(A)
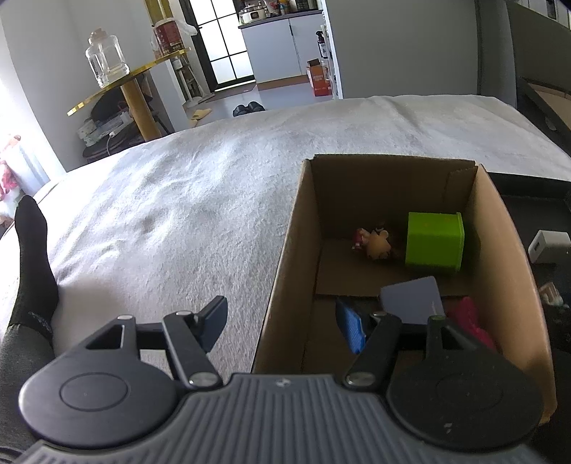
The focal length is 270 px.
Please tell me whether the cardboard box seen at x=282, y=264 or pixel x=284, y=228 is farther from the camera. pixel x=284, y=228
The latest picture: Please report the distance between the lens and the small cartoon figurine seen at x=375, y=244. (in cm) roughly 21.4 cm
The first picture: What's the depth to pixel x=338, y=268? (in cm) roughly 23.4 cm
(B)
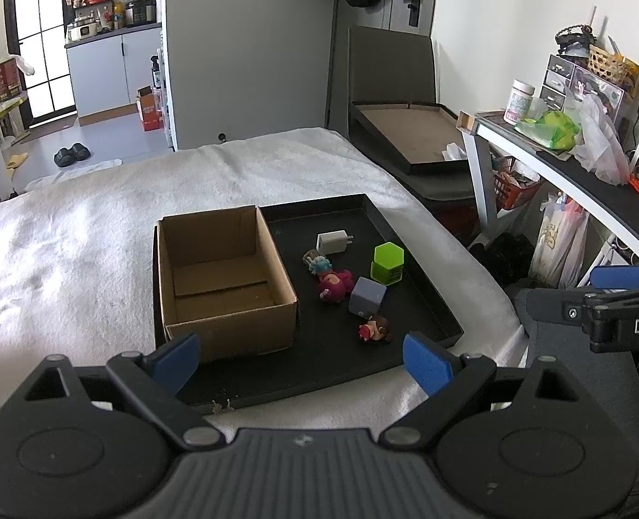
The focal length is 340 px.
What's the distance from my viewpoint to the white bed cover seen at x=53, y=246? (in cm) roughly 53.2 cm
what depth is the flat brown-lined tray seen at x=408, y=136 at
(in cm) roughly 95.6 cm
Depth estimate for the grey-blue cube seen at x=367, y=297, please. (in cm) roughly 45.5 cm
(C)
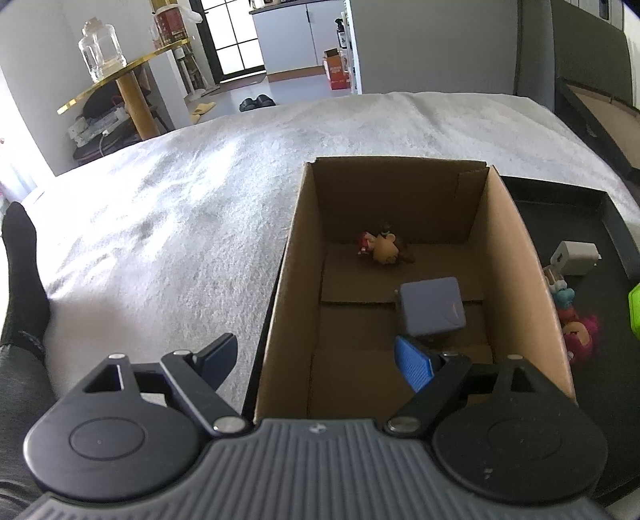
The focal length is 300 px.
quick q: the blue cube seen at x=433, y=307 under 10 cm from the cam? no
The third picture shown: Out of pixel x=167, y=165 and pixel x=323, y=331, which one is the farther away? pixel x=167, y=165
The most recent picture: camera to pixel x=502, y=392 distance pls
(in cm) roughly 6.6 cm
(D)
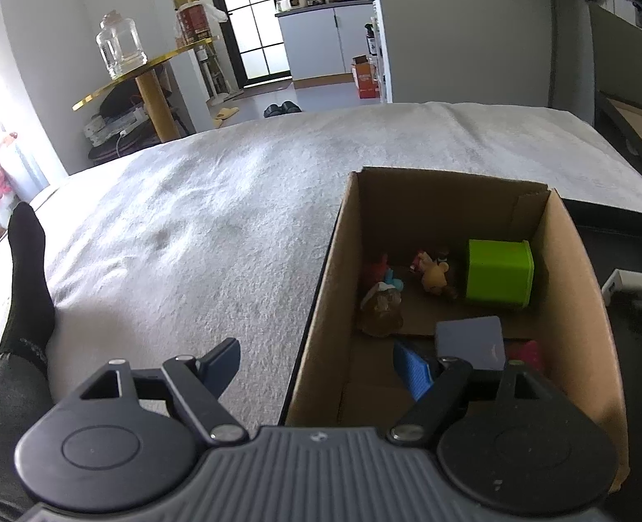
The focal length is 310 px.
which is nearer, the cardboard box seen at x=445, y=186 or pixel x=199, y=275 the cardboard box seen at x=445, y=186
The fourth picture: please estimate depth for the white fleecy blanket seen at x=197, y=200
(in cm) roughly 43.2 cm
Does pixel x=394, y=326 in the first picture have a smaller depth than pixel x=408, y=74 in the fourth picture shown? yes
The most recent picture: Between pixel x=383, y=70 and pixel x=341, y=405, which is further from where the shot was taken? pixel x=383, y=70
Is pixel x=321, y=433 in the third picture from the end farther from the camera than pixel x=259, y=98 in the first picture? no
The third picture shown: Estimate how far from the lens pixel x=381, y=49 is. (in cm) roughly 114.4 cm
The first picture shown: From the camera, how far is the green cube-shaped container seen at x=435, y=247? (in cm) roughly 18.5 cm
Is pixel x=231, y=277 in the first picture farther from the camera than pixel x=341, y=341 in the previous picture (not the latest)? yes
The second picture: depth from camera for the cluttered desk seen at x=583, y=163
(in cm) roughly 44.7 cm
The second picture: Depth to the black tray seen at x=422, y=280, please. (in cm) roughly 51.8 cm
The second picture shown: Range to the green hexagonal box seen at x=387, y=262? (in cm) roughly 50.0 cm
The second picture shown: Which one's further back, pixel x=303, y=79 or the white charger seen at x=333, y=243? pixel x=303, y=79
